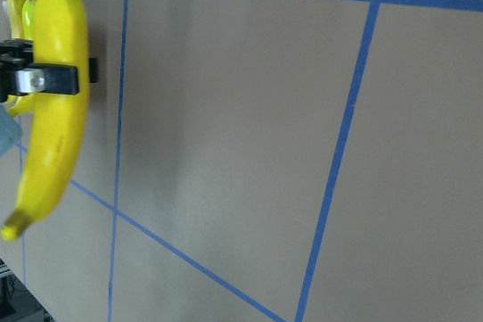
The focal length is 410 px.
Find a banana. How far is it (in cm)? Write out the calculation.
Location: (61, 21)
Endpoints: (35, 106), (87, 113)
Size in pixels = sqrt((87 - 35)^2 + (113 - 106)^2) = 52 px
Physical size: about 4.2 cm
Distance = focal length * physical size / size in pixels = 410 * 4.2 / 52 = 33.1 cm
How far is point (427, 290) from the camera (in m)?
0.404
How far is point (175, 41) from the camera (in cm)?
58.4
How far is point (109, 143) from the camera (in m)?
0.740
